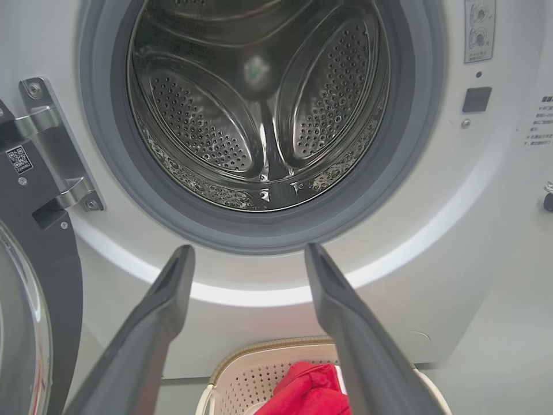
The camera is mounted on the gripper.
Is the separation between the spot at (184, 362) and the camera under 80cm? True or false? true
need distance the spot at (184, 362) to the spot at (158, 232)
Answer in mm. Close to 250mm.
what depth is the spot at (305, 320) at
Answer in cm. Maybe 42.9cm.
